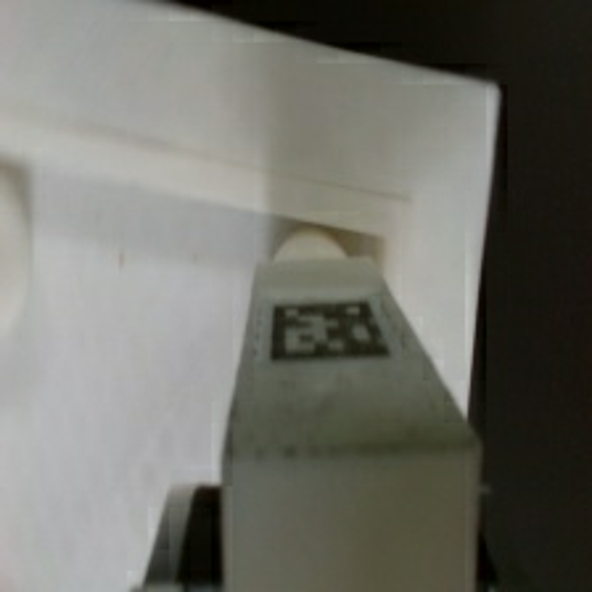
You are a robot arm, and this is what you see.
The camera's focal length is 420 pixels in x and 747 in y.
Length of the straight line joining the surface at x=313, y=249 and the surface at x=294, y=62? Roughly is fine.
3 cm
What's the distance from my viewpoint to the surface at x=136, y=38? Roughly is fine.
12 cm
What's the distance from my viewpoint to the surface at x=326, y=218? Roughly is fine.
12 cm
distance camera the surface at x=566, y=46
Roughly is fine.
13 cm
